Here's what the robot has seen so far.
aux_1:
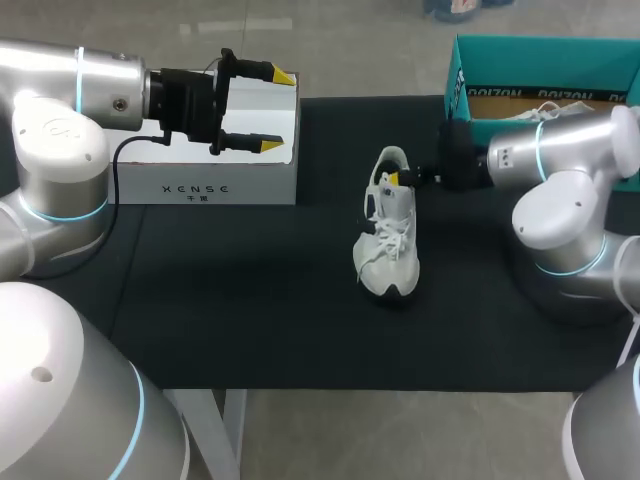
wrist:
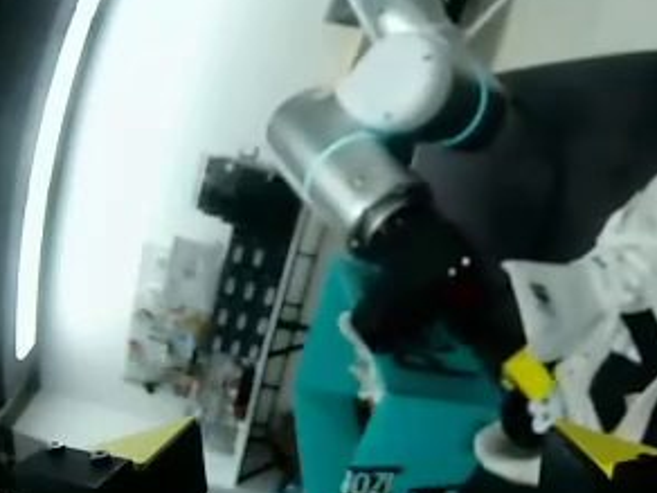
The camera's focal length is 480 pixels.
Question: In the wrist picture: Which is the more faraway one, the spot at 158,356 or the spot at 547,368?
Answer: spot at 158,356

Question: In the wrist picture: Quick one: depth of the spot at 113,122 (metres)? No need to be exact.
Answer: 3.0

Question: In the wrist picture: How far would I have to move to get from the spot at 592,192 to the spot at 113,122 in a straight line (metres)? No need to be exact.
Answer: 3.2

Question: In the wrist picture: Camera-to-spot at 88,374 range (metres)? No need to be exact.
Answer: 3.5

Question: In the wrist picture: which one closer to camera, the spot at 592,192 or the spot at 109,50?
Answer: spot at 592,192

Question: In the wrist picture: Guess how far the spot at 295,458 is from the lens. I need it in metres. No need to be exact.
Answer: 3.2

